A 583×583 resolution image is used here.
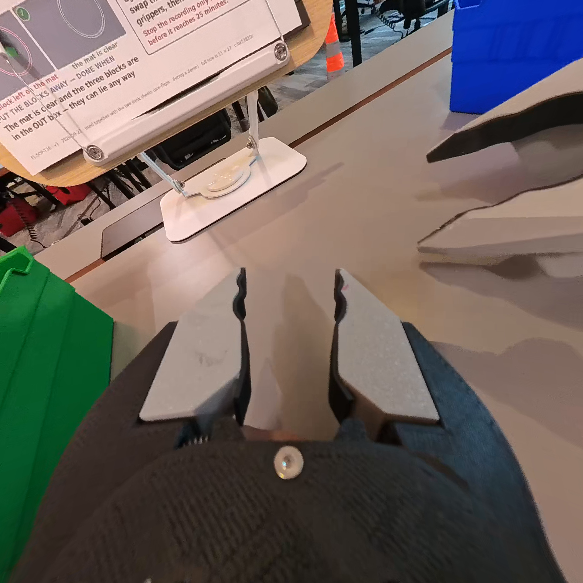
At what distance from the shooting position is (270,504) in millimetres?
44

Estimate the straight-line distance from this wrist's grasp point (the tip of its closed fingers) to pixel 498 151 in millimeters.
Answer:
256

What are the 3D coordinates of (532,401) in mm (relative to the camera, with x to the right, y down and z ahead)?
(126, 58, 128)

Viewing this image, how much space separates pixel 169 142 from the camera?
1.566m

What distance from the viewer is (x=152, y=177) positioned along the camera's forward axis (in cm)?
273.1

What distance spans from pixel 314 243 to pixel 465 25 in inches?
10.22

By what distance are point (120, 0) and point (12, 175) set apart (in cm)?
233.5

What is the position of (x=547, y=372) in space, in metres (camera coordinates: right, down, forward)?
(0.139, 0.044, 0.133)

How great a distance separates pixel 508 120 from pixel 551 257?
0.232 feet

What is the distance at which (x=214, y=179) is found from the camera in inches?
15.20

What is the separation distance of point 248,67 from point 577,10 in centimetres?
25.9

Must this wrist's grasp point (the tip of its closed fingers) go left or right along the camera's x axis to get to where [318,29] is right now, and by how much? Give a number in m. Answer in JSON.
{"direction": "right", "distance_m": 0.027}

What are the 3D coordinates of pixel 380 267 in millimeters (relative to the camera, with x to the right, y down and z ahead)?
(76, -21, 207)

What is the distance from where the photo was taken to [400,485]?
4.7 cm

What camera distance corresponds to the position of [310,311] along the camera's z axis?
204mm

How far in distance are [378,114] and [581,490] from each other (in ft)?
1.431

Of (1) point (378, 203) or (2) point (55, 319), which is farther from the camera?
(1) point (378, 203)

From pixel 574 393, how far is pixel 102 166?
386 millimetres

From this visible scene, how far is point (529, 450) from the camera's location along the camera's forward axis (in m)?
0.119

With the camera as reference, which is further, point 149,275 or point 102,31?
point 149,275

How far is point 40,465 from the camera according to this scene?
14.2 centimetres

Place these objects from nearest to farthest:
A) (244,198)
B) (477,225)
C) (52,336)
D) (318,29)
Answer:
(477,225) < (52,336) < (318,29) < (244,198)

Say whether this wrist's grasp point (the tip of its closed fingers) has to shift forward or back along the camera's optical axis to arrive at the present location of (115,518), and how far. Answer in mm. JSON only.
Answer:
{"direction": "back", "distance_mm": 110}

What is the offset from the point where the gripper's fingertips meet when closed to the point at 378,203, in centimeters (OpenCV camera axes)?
(9.1, -7.7, 10.1)

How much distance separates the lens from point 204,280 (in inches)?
10.60

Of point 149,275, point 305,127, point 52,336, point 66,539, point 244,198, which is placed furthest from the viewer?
point 305,127

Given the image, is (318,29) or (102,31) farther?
(318,29)
